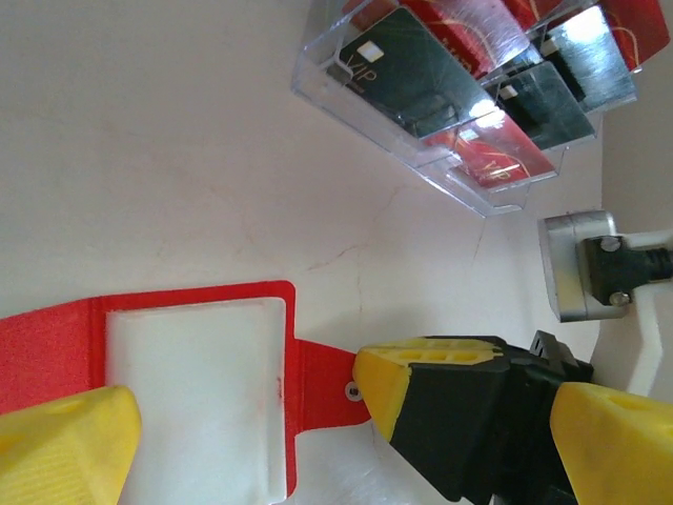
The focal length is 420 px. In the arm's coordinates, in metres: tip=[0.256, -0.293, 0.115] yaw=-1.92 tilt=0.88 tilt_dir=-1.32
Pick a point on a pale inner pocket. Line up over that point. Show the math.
Pale inner pocket: pixel (195, 389)
Spot straight below the gripper: (170, 342)
Gap right in the image ≈ 0.011 m
Gap up in the image ≈ -0.021 m
Image right, in the arm's axes = (cos(yaw), sin(yaw)) = (cos(-1.92), sin(-1.92)) = (-0.342, -0.940)
Image up, in the arm's axes = (-sin(yaw), cos(yaw)) = (0.940, -0.342)
Move = gap right * image right + gap up * image up = 0.011 * (-0.342, -0.940) + (-0.021) * (0.940, -0.342) = (-0.024, -0.003) m
Goal = tip + move = (0.256, -0.293) + (-0.024, -0.003) = (0.232, -0.296) m
Distance to move = sqrt((-0.024)^2 + (-0.003)^2) = 0.024 m
Lined up before moving (within 0.02 m)? 0.024 >= 0.02, so no
